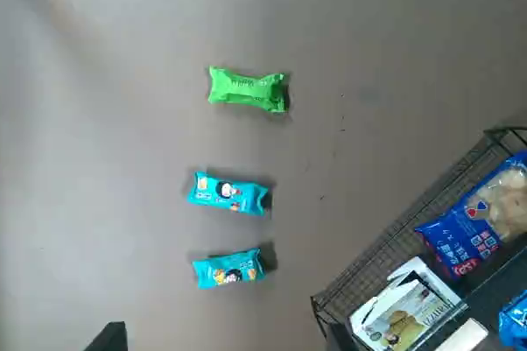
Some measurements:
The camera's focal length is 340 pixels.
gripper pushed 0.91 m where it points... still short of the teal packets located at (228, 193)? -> Nope.
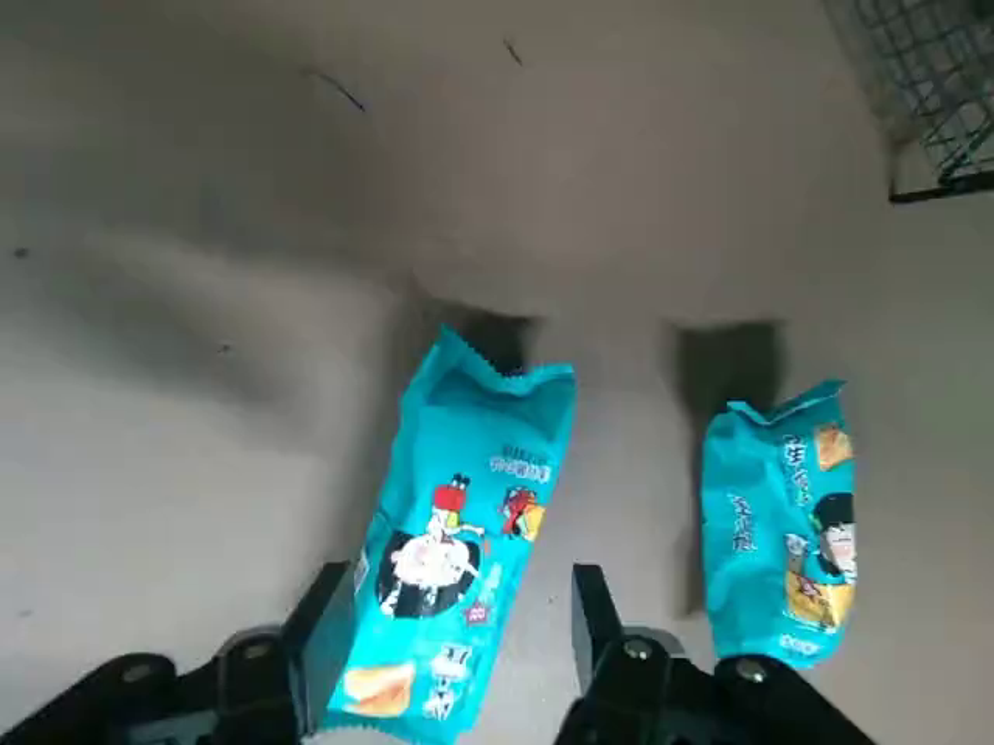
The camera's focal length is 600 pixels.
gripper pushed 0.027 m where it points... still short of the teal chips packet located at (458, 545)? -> Nope.
